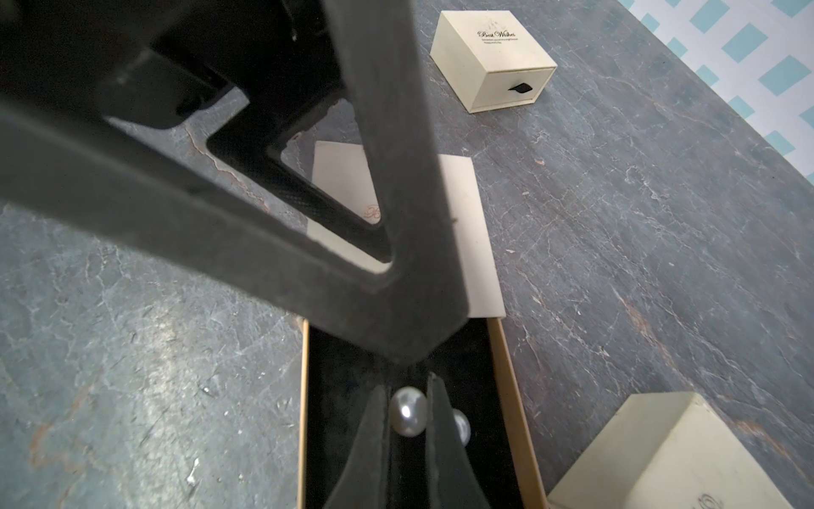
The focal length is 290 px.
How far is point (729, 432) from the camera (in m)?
0.13
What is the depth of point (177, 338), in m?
0.13
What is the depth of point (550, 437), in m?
0.14
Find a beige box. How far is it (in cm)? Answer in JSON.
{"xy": [493, 62], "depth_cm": 22.4}
